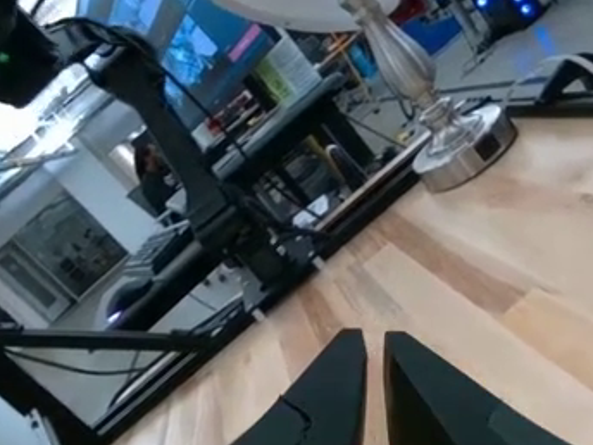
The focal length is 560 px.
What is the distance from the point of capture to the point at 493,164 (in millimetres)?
628

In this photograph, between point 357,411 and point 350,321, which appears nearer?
point 357,411

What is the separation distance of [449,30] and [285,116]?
4.640m

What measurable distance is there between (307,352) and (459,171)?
0.899 ft

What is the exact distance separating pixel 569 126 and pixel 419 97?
172mm

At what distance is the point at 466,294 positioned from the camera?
0.456m

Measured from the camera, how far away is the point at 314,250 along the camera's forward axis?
771 mm

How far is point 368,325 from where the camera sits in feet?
1.739

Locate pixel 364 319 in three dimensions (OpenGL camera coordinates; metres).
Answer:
(0.068, -0.097, -0.546)

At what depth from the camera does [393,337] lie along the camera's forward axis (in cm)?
9.9

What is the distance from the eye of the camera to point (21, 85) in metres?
0.549

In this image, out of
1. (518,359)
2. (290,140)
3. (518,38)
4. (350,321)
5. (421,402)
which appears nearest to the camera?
(421,402)

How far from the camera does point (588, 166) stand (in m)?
0.486

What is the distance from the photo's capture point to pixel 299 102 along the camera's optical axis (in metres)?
1.268

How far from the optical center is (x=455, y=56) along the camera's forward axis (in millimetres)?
5371

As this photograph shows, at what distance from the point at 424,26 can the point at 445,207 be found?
512.3 centimetres

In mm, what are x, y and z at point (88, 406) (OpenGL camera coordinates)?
(-308, -274, -822)

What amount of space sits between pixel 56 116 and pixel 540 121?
16.560ft

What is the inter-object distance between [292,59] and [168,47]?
0.936ft

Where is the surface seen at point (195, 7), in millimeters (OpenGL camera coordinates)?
(-197, 422, -1134)

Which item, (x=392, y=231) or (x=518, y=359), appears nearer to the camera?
(x=518, y=359)

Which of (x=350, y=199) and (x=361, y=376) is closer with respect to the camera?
(x=361, y=376)

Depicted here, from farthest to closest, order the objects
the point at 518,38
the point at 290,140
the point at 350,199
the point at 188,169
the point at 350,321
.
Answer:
the point at 518,38 > the point at 290,140 > the point at 350,199 > the point at 188,169 > the point at 350,321
